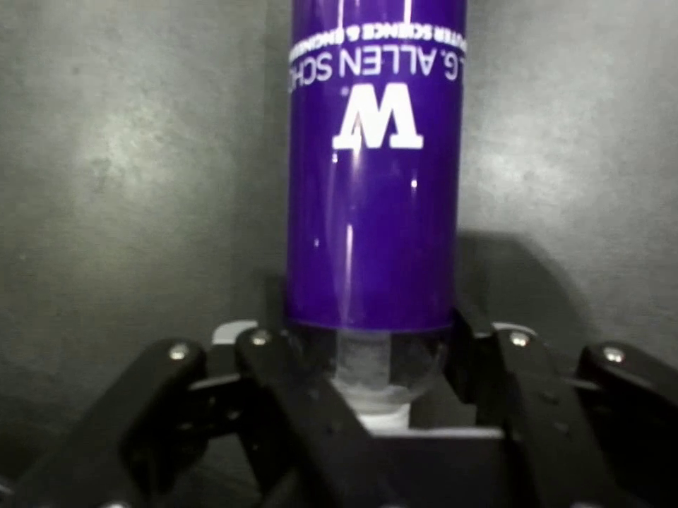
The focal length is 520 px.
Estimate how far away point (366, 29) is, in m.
0.121
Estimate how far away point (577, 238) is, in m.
0.164
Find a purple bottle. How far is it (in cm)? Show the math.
Position in the image: (378, 48)
Edge pixels: (289, 205), (456, 206)
Size in pixels = sqrt((456 - 289)**2 + (206 - 205)**2) = 167 px
Real size ~ 4.2 cm
Depth = focal length * real size / size in pixels = 520 * 4.2 / 167 = 13.1 cm
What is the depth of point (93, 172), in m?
0.185
